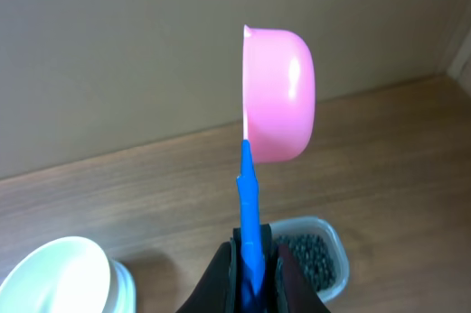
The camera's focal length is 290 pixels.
- the pink scoop span: 0.066 m.
- the pink scoop width across: 0.034 m.
- the pink scoop observed depth: 0.136 m.
